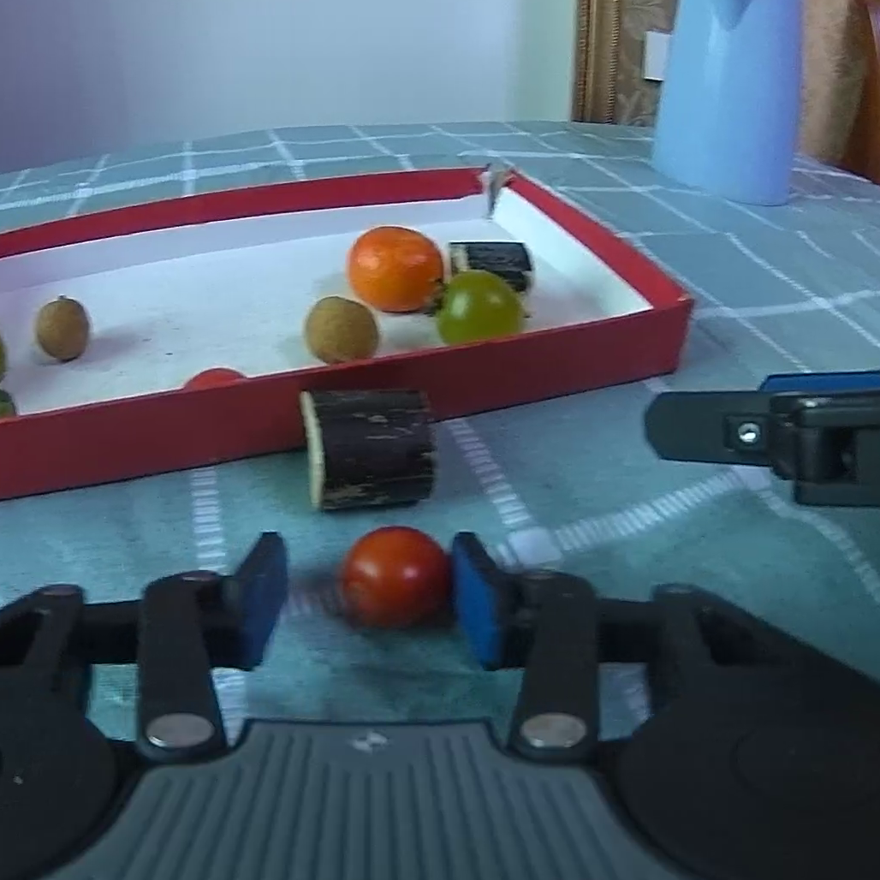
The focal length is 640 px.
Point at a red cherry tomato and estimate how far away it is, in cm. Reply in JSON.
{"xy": [397, 575], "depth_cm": 14.4}
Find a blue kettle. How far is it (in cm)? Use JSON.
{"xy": [726, 134], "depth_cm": 48.2}
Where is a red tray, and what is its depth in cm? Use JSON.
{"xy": [188, 285], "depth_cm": 31.4}
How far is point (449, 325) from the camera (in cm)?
25.1
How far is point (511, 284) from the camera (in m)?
0.27
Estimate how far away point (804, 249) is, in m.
0.40
